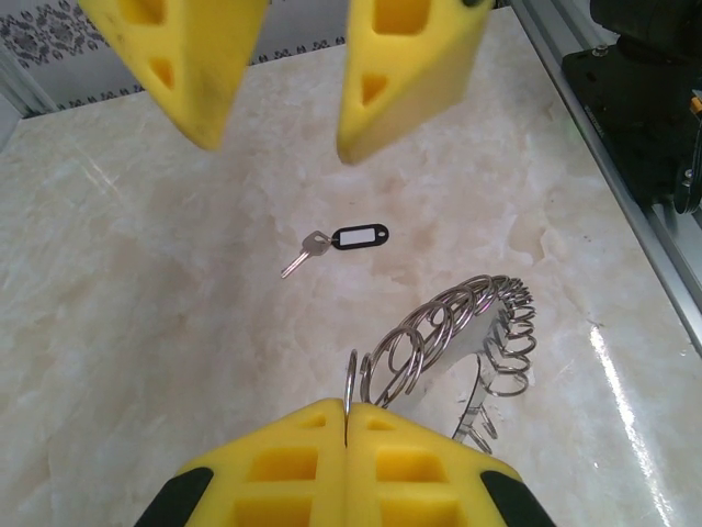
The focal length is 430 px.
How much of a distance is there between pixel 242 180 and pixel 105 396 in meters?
0.235

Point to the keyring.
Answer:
(461, 323)

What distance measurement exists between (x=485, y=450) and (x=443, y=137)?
0.932ft

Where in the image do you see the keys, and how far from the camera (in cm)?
[304, 256], 37.1 cm

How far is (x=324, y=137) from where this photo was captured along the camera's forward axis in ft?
1.496

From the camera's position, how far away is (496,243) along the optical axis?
1.099ft

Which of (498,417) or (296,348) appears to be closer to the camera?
(498,417)

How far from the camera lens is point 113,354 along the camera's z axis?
1.171ft

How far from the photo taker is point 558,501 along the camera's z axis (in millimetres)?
233

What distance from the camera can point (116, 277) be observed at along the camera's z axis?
1.336 ft

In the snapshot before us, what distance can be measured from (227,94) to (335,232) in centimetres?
26.5

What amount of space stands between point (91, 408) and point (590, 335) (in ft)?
1.202

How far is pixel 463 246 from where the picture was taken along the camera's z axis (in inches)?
13.38

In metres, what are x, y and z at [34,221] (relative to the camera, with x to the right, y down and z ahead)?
(-0.353, -0.052, 0.488)

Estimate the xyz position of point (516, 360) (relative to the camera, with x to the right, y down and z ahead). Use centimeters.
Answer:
(11.3, 6.1, 28.1)

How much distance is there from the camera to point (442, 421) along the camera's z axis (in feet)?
0.886

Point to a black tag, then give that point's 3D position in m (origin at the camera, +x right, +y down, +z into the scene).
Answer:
[361,235], at (0.015, -0.027, 0.366)

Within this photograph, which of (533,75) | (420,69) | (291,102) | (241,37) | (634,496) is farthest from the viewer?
(291,102)

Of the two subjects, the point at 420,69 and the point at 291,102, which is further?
the point at 291,102

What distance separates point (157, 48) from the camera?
0.289ft
